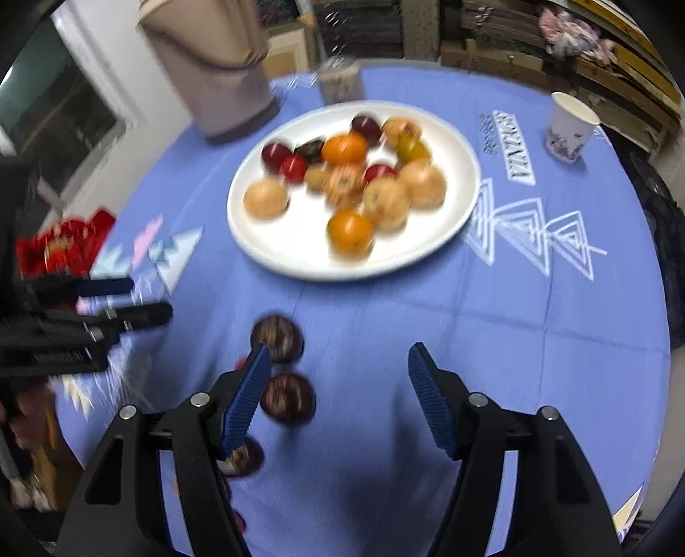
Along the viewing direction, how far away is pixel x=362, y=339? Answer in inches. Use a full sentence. Pixel x=362, y=339 has a depth from the camera of 7.8 inches.
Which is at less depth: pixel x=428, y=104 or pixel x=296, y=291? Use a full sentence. Looking at pixel x=428, y=104 and pixel x=296, y=291, what sits nearer the lens is pixel x=296, y=291.
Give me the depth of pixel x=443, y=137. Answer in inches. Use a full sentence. From the viewpoint of this photo, pixel x=443, y=137 is 9.6 inches away.
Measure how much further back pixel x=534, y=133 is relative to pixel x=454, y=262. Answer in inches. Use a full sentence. How much farther pixel x=534, y=133 is than pixel x=454, y=262 from the camera: 2.0 inches.
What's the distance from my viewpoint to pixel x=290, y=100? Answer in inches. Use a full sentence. The z-distance from the camera to pixel x=290, y=100 is 15.8 inches.
